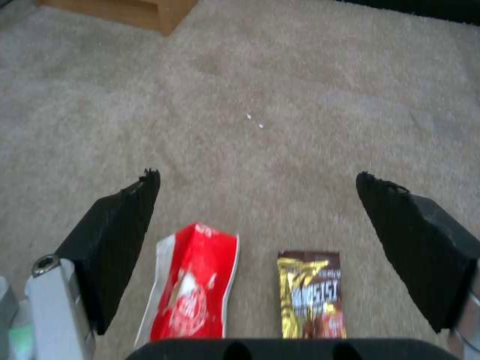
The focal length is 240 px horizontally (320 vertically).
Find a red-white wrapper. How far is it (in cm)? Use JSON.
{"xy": [195, 268], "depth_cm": 26.1}
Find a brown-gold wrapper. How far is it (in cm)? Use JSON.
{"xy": [309, 274], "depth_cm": 28.6}
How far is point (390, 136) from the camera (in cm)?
42.9
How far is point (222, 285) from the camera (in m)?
0.268
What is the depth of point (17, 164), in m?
0.380
